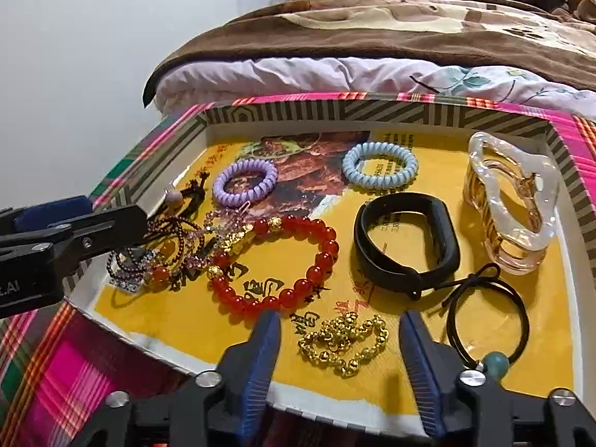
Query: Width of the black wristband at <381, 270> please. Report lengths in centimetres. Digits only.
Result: 5.2
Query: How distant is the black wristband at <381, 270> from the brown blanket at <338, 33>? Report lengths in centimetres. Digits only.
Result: 76.5
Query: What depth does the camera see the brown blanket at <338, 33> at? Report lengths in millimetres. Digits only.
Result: 695
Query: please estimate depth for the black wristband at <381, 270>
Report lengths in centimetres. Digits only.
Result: 15.1
